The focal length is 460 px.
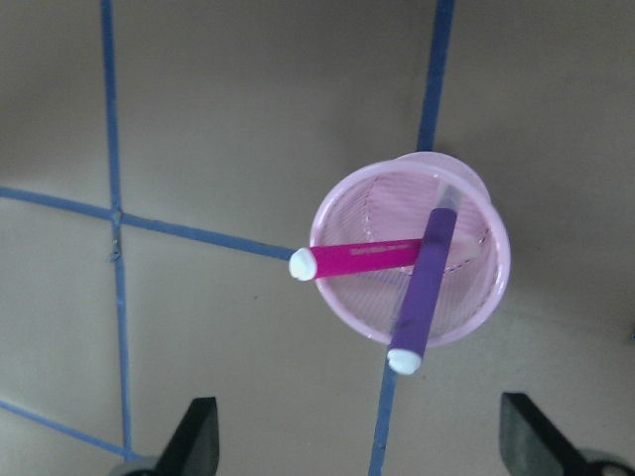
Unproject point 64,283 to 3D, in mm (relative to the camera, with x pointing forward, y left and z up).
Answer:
(422, 234, -40)

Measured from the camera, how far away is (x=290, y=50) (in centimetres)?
30.0

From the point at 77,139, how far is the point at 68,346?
0.202 m

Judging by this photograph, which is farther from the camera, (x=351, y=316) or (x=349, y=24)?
(x=349, y=24)

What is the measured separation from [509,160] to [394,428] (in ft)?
0.697

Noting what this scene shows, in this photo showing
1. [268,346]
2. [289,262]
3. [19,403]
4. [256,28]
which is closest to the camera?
[256,28]

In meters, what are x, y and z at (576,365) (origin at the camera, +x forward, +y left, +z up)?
(0.292, -0.163, -0.080)

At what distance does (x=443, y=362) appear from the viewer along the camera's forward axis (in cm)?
32.2

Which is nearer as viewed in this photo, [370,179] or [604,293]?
[370,179]

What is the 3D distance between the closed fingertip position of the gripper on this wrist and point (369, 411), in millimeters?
206

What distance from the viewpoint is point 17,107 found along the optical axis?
0.387 meters

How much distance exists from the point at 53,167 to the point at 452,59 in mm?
331

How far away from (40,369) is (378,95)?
0.428 meters

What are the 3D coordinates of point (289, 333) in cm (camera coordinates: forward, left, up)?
(35.7, 2.4, -7.3)

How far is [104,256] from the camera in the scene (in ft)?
1.307

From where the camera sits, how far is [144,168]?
361 millimetres

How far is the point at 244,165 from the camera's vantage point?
0.332 m

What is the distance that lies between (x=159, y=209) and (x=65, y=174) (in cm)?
9.5

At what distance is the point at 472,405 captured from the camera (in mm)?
323

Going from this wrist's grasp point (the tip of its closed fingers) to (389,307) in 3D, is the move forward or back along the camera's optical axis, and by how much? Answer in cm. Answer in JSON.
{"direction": "forward", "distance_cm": 8.5}

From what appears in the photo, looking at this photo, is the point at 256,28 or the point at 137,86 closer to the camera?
the point at 256,28

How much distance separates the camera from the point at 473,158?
0.281 metres

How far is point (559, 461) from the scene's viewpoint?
0.359ft

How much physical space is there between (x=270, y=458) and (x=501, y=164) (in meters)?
0.304

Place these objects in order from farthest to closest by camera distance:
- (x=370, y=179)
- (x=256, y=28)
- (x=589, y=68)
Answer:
(x=256, y=28) → (x=589, y=68) → (x=370, y=179)

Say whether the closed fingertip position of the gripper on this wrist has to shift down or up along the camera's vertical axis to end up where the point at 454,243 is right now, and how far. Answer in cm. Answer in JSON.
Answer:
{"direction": "up", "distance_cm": 5.5}

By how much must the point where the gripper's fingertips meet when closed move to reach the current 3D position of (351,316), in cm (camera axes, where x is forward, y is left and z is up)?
(6.9, -0.3, 1.9)
